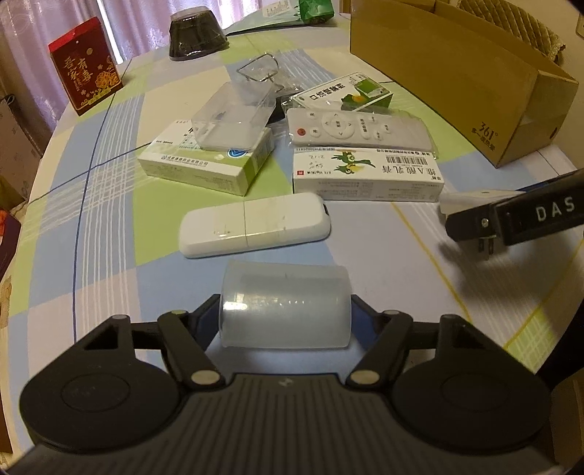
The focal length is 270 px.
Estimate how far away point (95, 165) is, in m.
0.278
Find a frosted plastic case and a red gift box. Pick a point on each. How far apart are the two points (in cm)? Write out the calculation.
Frosted plastic case: pixel (272, 306), depth ≈ 13.7 cm
Red gift box: pixel (82, 73), depth ≈ 31.4 cm
Gap across the image ≈ 47.6 cm
Depth gap = 31.4 - 13.7 = 17.7 cm
Total distance = √(gap across the image² + depth gap²) = √(47.6² + 17.7²) = 50.8 cm
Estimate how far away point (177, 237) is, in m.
0.210
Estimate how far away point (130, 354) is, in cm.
6.6
